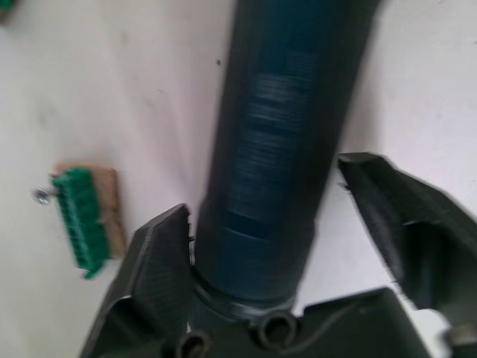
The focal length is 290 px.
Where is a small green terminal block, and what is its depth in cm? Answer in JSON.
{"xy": [73, 186], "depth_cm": 12.8}
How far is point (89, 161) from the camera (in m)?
0.14
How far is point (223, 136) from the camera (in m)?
0.08
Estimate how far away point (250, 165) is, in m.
0.08
